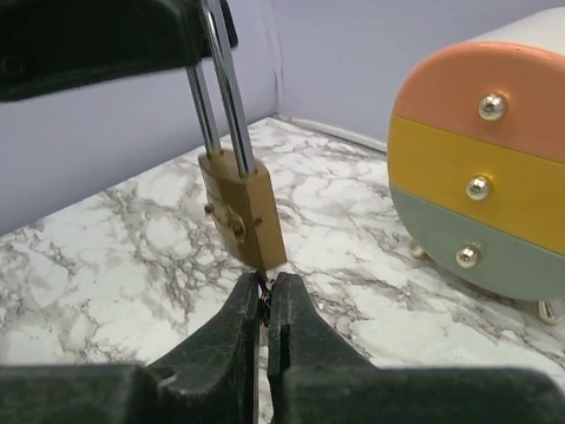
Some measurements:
<question>Nearer to camera: pixel (109, 150), or pixel (283, 103)?
a) pixel (109, 150) b) pixel (283, 103)</question>
<answer>a)</answer>
<question>Less than 8 centimeters between the lens and pixel (7, 64)?
a) No b) Yes</question>
<answer>a)</answer>
<question>How far is pixel (310, 160) from me, looking through this camera?
a) 77.8 centimeters b) 37.6 centimeters</question>
<answer>a)</answer>
<question>What depth would a depth sensor at the camera report for pixel (291, 28)?
a) 85.7 centimeters b) 52.0 centimeters c) 141.2 centimeters</question>
<answer>a)</answer>
